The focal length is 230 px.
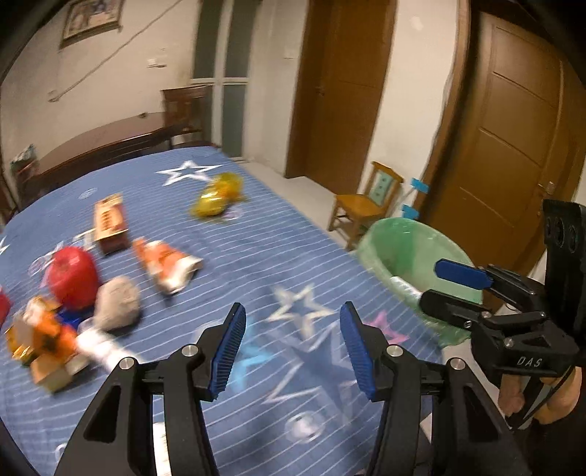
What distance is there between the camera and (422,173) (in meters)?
1.14

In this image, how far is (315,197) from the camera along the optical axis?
77.53 inches

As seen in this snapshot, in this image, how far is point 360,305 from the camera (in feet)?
0.83

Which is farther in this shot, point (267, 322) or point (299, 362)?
point (267, 322)

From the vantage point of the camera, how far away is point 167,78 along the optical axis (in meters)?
1.36

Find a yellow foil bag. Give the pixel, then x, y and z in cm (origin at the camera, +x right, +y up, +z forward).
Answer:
(218,196), at (-11.7, 8.4, 33.4)

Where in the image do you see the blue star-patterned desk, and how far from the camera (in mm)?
(256, 234), 325 mm

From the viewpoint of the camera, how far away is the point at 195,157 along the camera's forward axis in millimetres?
535

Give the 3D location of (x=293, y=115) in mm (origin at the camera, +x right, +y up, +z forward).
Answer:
(6, 1249, 1824)

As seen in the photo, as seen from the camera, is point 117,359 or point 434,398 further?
point 117,359

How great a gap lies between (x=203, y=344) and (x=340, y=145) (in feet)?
6.59

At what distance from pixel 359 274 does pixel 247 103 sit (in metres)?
2.45

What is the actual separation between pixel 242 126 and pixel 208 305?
253.8 centimetres

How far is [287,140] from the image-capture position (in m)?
2.03

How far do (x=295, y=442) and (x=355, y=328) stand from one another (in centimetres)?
13.0

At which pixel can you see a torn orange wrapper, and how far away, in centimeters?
(165,266), 24.1 centimeters

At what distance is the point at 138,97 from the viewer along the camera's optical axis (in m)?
1.30

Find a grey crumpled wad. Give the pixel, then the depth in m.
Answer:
[119,304], 0.171 m

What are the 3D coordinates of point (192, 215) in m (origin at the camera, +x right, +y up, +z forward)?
(-0.165, 0.055, 0.339)

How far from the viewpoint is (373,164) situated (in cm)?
137.8

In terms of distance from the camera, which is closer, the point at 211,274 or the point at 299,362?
the point at 299,362

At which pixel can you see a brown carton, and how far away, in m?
(110, 223), 0.256 m
